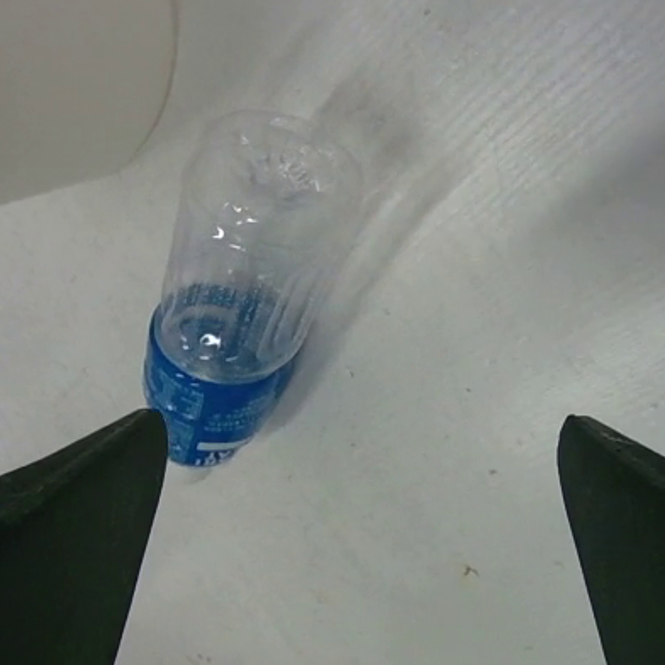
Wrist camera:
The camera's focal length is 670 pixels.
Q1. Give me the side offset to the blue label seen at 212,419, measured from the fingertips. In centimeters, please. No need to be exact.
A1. left: 7

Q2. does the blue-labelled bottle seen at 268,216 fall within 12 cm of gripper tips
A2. no

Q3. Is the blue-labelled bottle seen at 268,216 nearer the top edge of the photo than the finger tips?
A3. yes

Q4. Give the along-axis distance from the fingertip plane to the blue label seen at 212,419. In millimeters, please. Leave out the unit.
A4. 79

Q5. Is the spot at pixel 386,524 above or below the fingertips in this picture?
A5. below

